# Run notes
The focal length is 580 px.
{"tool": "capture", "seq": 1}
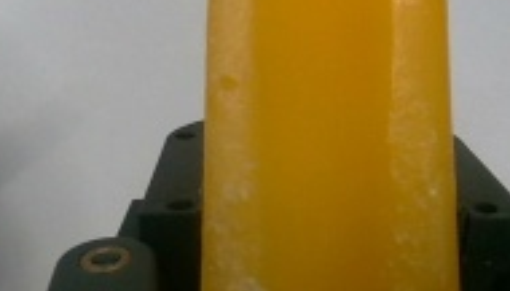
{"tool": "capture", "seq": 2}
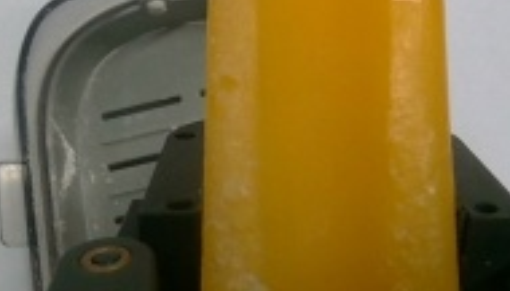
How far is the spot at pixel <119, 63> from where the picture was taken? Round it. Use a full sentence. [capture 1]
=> Seen from the camera, the spot at pixel <119, 63> lies at a depth of 23 centimetres.
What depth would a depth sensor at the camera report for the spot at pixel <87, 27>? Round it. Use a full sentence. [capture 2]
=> Looking through the camera, the spot at pixel <87, 27> is about 17 centimetres away.
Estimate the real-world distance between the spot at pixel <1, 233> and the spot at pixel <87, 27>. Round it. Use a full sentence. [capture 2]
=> The direct distance between the spot at pixel <1, 233> and the spot at pixel <87, 27> works out to 7 centimetres.
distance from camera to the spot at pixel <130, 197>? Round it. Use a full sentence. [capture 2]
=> The scene depth at the spot at pixel <130, 197> is 17 centimetres.
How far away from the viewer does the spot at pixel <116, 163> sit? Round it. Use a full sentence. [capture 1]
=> Looking through the camera, the spot at pixel <116, 163> is about 22 centimetres away.
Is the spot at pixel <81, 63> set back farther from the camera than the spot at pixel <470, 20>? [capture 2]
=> No
